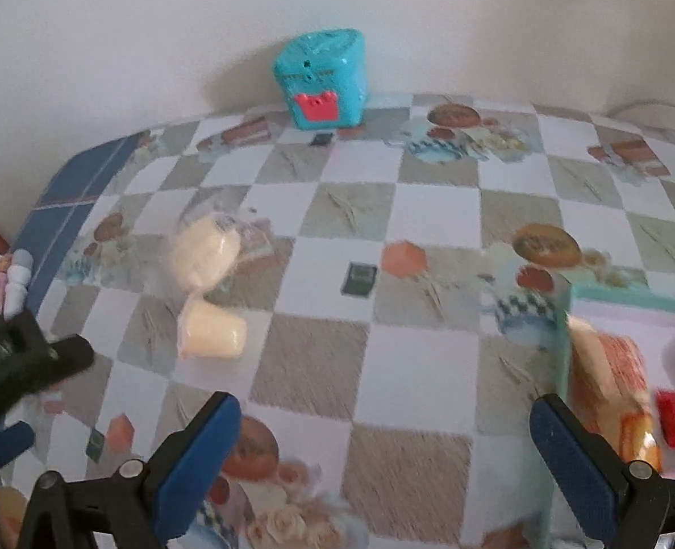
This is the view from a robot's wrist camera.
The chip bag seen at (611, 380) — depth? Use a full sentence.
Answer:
From the viewpoint of this photo, the chip bag seen at (611, 380) is 12.3 centimetres away.
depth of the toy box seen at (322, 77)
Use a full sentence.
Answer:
Measured from the camera, the toy box seen at (322, 77) is 28.3 centimetres away.
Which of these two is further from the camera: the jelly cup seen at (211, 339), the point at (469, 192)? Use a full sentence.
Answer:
Of the jelly cup seen at (211, 339) and the point at (469, 192), the one with the larger depth is the point at (469, 192).
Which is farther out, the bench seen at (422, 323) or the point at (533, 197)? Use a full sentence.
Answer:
Of the bench seen at (422, 323) and the point at (533, 197), the more distant from the viewpoint is the point at (533, 197).
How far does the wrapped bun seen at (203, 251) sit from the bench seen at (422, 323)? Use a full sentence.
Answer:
The estimated distance from the wrapped bun seen at (203, 251) to the bench seen at (422, 323) is 14.9 centimetres.
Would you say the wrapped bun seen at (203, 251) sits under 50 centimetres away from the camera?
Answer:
Yes
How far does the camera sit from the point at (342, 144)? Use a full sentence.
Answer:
The camera sees the point at (342, 144) at a depth of 32.3 centimetres.
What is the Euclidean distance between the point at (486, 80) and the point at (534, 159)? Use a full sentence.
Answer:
The point at (486, 80) and the point at (534, 159) are 12.5 centimetres apart.
